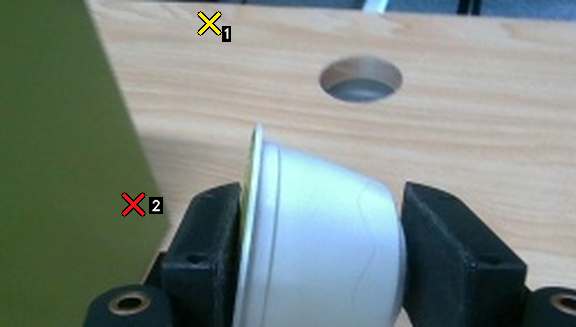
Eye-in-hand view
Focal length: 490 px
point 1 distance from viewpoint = 37 cm
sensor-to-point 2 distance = 19 cm
